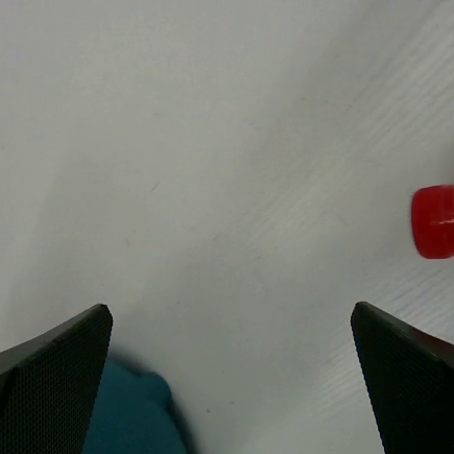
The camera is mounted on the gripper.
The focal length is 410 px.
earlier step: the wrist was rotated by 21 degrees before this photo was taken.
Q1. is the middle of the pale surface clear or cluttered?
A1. clear, nothing on it

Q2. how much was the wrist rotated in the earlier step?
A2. the wrist was rotated by 21 degrees.

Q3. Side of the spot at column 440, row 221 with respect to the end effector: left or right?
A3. right

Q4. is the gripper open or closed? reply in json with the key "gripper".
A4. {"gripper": "open"}

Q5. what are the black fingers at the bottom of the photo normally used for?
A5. they're used for gripping and picking things up.

